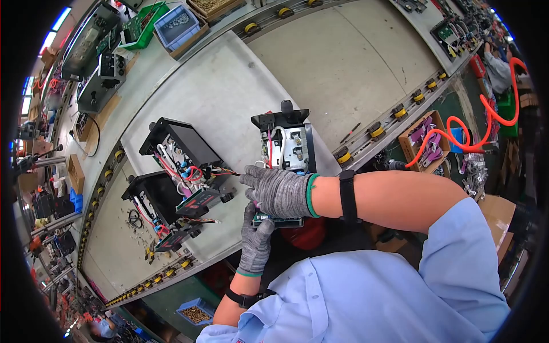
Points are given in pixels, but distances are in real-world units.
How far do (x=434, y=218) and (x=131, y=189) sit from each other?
63.1 centimetres

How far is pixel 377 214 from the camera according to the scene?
0.659ft

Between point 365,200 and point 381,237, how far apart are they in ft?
3.896

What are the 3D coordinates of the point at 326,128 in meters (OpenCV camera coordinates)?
(0.149, -0.144, 0.550)

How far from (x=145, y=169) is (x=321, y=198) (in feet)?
1.972

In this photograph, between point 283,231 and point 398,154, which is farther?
point 283,231

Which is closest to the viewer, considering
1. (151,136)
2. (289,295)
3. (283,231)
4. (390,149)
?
(289,295)

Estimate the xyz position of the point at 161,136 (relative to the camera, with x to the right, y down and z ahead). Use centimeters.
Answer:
(-29.1, -8.8, 35.2)

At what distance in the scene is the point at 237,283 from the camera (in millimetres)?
333

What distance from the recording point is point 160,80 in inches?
17.55

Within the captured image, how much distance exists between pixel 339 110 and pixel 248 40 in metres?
0.407

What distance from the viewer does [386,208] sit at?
7.53 inches

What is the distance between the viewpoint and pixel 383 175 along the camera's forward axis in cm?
20.5

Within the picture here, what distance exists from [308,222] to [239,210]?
50.8 centimetres

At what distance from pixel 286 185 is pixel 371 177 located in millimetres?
142

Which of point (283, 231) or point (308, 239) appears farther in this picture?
point (283, 231)

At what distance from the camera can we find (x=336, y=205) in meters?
0.238

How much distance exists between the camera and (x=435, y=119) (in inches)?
16.61

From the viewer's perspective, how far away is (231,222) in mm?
525

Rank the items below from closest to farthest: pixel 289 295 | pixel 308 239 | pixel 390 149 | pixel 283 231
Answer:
1. pixel 289 295
2. pixel 390 149
3. pixel 308 239
4. pixel 283 231

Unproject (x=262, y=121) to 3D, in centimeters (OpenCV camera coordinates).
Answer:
(-3.4, -9.8, 32.9)

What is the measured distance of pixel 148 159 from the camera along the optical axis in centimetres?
49.5
